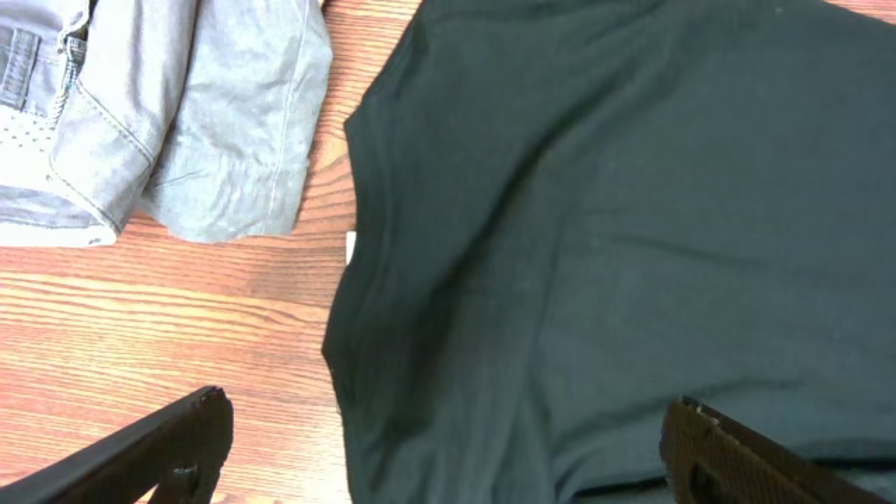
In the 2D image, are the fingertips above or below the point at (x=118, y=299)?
The fingertips appear below the point at (x=118, y=299) in the 2D image.

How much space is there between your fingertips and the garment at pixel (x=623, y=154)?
The gap is 28.4 centimeters.

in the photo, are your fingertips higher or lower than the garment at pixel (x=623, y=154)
In the photo, the fingertips appear lower than the garment at pixel (x=623, y=154).

